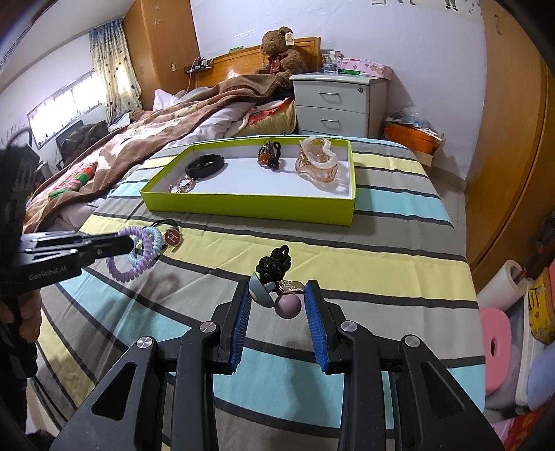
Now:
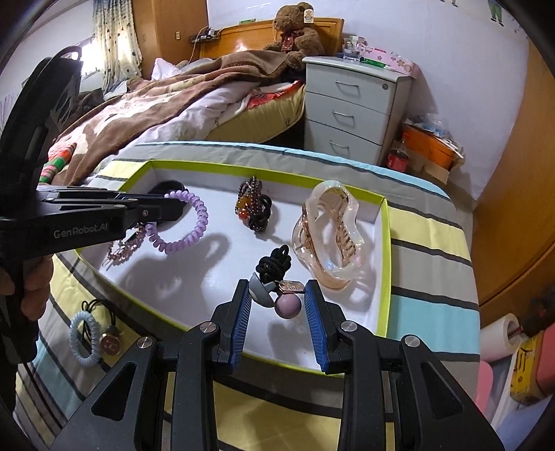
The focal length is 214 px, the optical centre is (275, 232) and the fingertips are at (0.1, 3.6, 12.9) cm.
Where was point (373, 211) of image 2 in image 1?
[343, 153]
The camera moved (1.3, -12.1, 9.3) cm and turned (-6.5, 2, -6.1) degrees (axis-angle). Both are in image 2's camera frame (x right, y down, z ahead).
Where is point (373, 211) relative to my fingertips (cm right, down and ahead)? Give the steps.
Match in image 1: (343, 153)
Lens distortion: too large to triangulate
Estimated depth ≈ 18.7 cm
Right of the camera ≈ 9.3 cm
Down from the camera ≈ -2.0 cm
Offset = (right, down, depth) - fingertips = (9.3, -2.0, 18.7) - (0.1, 3.6, 12.9) = (9.2, -5.6, 5.8) cm
Is that point where the fingertips would close? no
